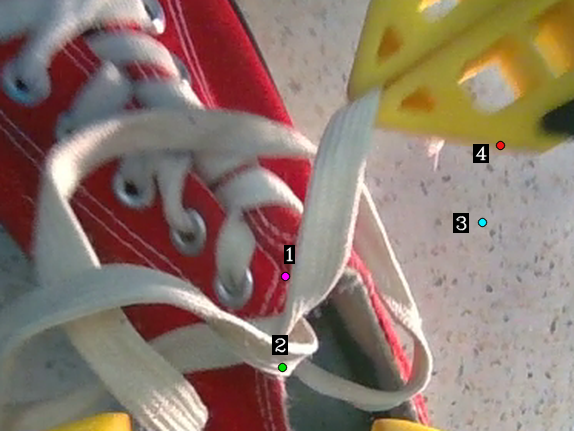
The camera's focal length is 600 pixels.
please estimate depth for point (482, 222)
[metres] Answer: About 0.237 m from the camera.
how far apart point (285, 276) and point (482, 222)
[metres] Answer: 0.142 m
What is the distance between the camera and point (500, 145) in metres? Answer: Approximately 0.106 m.
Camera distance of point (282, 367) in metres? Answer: Around 0.109 m.
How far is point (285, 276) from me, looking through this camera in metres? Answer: Depth: 0.117 m.
